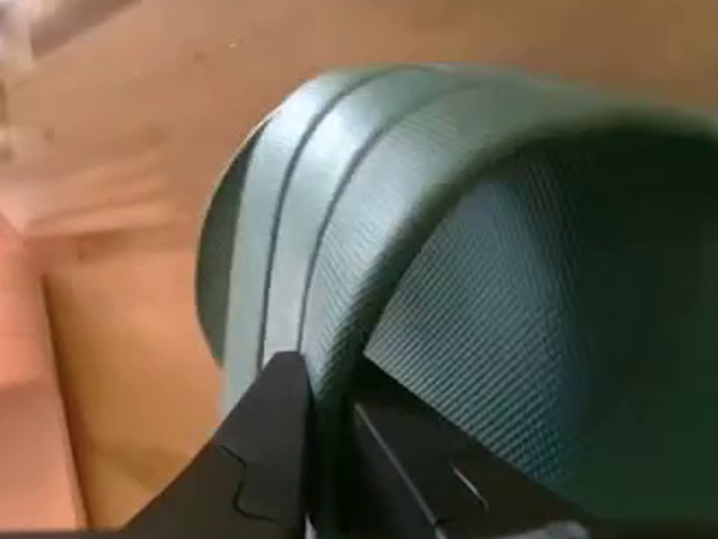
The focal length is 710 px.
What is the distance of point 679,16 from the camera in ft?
0.476

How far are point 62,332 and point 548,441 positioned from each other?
28.4 centimetres

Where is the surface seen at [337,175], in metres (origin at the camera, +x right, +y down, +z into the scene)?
(-0.004, -0.014, 0.108)

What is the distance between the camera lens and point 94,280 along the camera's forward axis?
31.9 cm

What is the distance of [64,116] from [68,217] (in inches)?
1.90

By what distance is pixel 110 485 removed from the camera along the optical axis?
13.17 inches

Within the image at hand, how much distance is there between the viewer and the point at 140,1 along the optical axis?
0.267 metres

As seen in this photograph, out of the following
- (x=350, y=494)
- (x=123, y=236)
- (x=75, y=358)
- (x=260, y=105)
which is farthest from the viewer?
(x=75, y=358)

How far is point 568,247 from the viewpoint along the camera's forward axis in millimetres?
142

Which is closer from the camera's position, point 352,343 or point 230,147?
point 352,343

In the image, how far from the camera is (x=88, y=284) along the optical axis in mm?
325

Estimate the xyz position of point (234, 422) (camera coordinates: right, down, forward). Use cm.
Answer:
(-1.4, 1.7, 7.9)

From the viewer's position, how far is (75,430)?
354mm

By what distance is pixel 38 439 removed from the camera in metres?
0.330

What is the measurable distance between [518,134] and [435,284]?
58mm

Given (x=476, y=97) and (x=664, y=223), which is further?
(x=664, y=223)

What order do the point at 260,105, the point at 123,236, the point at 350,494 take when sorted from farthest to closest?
the point at 123,236 → the point at 260,105 → the point at 350,494

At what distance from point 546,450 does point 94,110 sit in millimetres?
248

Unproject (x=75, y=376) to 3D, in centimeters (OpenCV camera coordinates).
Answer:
(-14.5, 5.5, 34.6)

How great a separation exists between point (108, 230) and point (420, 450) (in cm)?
26.1

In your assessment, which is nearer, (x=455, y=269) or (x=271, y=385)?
(x=271, y=385)

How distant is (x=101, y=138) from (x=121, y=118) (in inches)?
0.80

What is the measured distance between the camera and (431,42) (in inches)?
7.20
